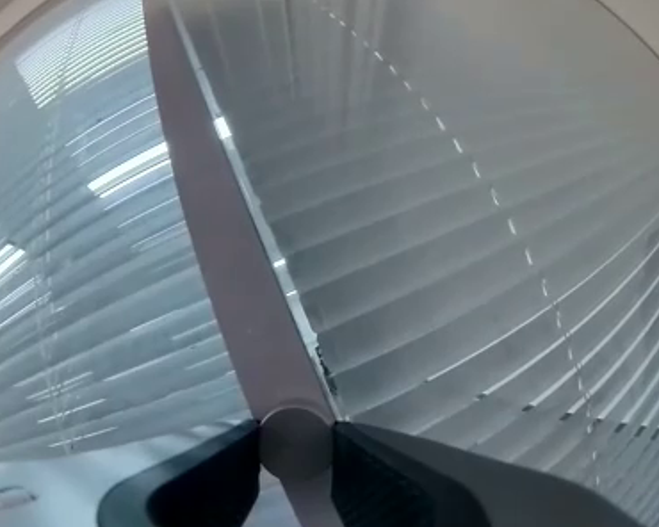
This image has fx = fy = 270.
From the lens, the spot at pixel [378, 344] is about 147 mm away.
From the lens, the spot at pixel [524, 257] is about 169 mm away.
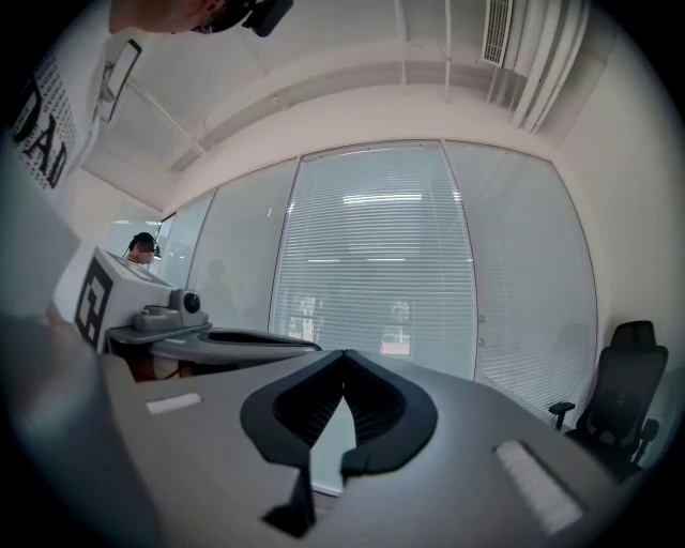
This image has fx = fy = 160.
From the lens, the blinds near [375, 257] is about 844 mm away.
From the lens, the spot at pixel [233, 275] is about 1058 mm away.
